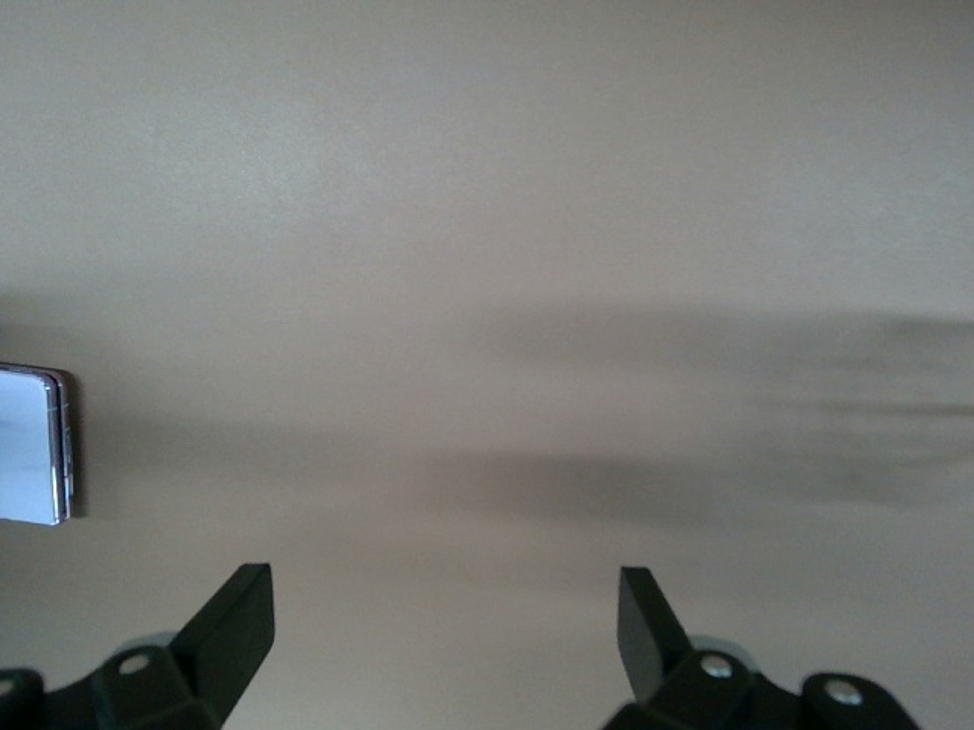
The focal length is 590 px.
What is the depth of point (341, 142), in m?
0.289
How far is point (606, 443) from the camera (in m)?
0.316
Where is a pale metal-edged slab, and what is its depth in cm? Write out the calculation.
Location: (29, 444)
Endpoints: (37, 368), (37, 523)
Span in pixels = 523 − 368 = 155 px
Actual span ≈ 8.6 cm
Distance from the camera = focal length × actual span ÷ span in pixels = 590 × 8.6 ÷ 155 = 32.7 cm
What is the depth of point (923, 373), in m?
0.302
